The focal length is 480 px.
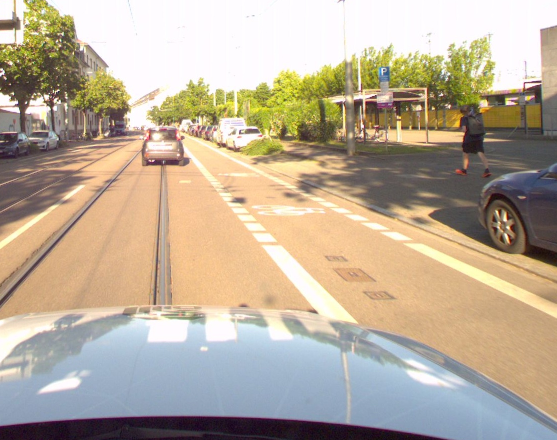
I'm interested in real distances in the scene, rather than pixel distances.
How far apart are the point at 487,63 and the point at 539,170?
141ft

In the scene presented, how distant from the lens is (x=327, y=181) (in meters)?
13.5

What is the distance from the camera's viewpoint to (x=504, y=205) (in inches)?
262

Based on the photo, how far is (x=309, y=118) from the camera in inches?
1091

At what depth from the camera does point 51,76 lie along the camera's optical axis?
28844mm

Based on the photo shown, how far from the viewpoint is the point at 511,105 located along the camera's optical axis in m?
45.1

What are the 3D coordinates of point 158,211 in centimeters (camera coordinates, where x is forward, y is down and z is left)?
(846, -10, 214)

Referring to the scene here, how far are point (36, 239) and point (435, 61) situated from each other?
163ft

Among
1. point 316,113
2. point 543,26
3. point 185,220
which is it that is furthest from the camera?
point 543,26

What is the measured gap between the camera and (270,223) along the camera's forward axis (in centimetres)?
786

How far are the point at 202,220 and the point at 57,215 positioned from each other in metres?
2.55

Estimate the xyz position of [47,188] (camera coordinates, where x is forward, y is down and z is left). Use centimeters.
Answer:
(1132, -65, 579)

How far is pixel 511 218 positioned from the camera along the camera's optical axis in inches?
259

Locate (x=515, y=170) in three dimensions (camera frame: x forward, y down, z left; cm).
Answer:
(673, -65, -273)

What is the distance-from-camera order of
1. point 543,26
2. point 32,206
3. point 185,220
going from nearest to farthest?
point 185,220 → point 32,206 → point 543,26

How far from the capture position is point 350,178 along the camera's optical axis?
14001mm

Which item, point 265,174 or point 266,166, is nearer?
point 265,174

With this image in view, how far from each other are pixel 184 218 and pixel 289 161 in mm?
12704

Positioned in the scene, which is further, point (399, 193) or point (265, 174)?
point (265, 174)

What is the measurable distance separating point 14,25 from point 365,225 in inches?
691

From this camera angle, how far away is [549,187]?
597cm

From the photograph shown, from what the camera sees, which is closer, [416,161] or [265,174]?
[265,174]

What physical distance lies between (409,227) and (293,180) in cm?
643
